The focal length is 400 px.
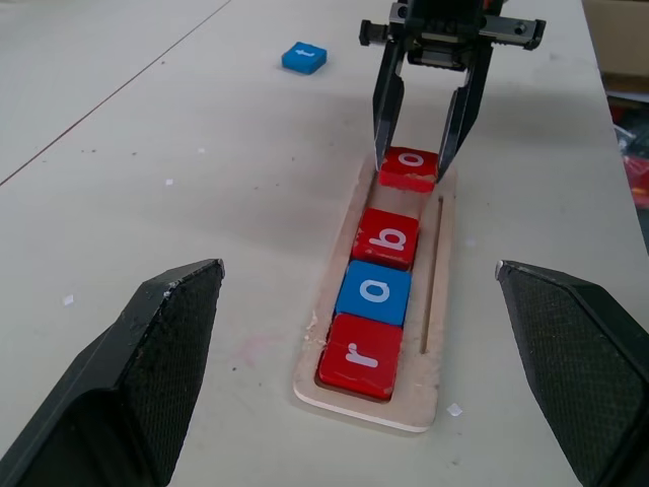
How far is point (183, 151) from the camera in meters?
0.261

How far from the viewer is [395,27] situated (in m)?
0.204

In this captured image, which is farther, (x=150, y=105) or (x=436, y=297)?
(x=150, y=105)

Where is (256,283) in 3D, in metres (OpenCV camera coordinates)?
(-0.033, 0.018, 0.195)

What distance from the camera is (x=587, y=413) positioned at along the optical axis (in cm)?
6.8

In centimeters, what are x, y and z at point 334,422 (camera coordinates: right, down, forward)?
(0.4, 7.0, 15.5)

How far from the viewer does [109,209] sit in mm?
224

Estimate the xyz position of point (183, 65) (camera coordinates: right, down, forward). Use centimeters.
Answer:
(-12.0, -15.6, 33.5)

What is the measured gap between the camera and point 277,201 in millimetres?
233

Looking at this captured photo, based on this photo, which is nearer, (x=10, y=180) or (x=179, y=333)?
(x=179, y=333)

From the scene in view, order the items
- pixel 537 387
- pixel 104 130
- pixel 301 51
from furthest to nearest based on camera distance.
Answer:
pixel 301 51 → pixel 104 130 → pixel 537 387

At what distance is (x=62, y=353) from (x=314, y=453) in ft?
0.377

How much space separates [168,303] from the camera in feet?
0.235

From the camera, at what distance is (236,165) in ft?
0.827

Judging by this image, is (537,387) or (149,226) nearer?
(537,387)

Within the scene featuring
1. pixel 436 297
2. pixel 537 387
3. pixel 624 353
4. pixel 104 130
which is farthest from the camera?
pixel 104 130

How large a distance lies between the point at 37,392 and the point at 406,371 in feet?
0.491

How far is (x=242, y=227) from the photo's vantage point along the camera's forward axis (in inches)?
8.62

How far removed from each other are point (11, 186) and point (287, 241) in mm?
173

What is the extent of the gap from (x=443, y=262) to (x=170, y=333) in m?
0.158

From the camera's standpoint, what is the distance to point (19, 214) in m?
0.218

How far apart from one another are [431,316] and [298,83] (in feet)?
0.743

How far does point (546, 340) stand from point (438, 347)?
9.4 cm
